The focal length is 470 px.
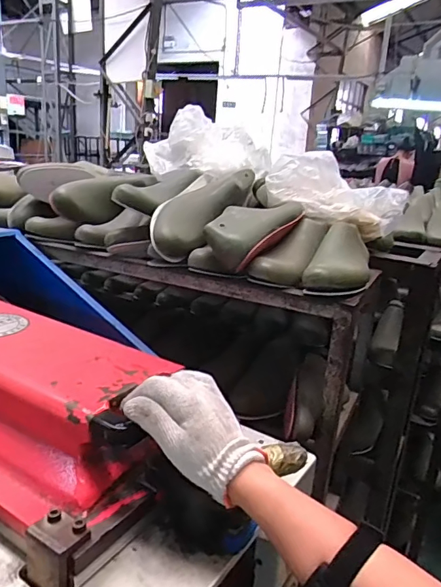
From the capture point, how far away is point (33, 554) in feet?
1.399

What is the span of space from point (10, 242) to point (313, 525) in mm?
757

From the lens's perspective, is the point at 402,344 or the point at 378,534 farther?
the point at 402,344

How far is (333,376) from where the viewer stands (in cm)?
71.0

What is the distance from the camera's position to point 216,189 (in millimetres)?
811

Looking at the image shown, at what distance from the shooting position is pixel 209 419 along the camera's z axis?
46.4 centimetres

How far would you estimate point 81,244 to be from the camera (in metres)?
0.860

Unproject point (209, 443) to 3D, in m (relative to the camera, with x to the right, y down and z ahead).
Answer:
(-0.010, 0.142, 0.446)

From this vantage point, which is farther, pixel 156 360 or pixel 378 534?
pixel 156 360

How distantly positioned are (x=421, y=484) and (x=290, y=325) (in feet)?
1.980

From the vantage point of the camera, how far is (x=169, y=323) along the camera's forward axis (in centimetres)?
111.9

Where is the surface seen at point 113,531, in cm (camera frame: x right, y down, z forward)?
(-10.4, 23.1, 45.8)

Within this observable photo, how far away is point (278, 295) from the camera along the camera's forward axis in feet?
2.357

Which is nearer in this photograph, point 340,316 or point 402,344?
point 340,316

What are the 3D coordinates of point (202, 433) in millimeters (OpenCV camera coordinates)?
(-17, 133, 447)

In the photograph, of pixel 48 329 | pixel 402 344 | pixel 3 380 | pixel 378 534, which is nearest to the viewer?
pixel 378 534

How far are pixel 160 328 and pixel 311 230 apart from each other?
0.486 meters

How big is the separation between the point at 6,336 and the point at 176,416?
30.1 cm

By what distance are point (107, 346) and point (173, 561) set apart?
0.272 meters

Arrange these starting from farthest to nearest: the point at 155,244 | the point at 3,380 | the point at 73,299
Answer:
the point at 73,299 > the point at 155,244 > the point at 3,380

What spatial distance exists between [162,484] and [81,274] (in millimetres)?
937

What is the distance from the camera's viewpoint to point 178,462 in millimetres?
450

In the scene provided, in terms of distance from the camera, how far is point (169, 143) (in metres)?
1.000
